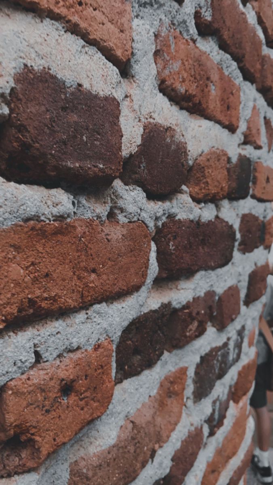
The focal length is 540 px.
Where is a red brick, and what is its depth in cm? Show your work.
Pixel: (195, 80)
Endpoints: (156, 36), (237, 127)
Apparent span = √((237 − 156)² + (127 − 36)²) = 122 px
Physical span ≈ 13.5 cm
Distance = focal length × physical span ÷ apparent span = 540 × 13.5 ÷ 122 = 59.8 cm
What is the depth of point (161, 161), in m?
0.542
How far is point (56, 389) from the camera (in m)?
0.448
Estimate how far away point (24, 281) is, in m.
0.415
